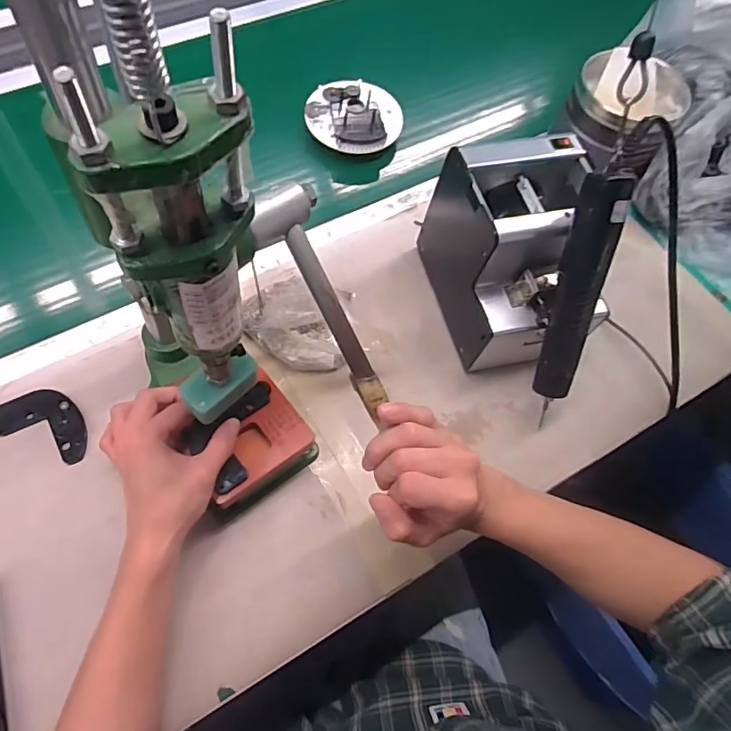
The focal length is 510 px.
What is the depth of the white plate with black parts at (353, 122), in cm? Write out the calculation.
Edges: (304, 117), (403, 117)
True size ~ 13.1 cm
Size in pixels = 403 - 304 = 99 px
Distance from the camera = focal length * true size / size in pixels = 510 * 13.1 / 99 = 67.5 cm
